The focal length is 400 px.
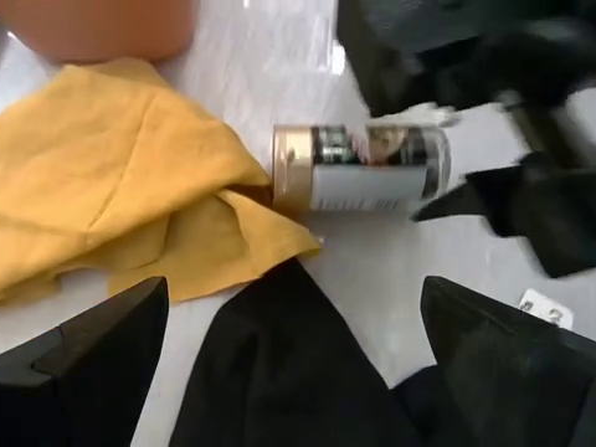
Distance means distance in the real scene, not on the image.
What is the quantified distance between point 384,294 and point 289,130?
5.10 inches

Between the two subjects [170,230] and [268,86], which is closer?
[170,230]

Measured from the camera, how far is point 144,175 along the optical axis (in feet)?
0.82

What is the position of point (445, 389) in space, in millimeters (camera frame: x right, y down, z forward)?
(90, 102, 253)

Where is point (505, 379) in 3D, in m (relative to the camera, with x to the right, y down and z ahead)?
(0.039, 0.029, 0.079)

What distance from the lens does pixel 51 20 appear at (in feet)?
0.89

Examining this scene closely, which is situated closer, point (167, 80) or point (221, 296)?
point (221, 296)

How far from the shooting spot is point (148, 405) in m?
0.25

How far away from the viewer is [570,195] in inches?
5.21

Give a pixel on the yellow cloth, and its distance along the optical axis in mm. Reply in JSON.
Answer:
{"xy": [50, 186], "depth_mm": 249}

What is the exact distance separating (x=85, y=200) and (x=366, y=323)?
203 millimetres

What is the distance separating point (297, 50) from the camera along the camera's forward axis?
0.35 metres

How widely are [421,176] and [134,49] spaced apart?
23.8 centimetres

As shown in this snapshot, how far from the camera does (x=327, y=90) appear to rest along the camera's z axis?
0.34 metres

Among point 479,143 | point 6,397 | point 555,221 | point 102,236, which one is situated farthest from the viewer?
point 479,143

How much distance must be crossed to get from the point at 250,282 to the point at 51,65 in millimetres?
258

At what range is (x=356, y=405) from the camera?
233 mm

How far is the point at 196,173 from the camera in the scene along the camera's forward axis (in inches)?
9.80
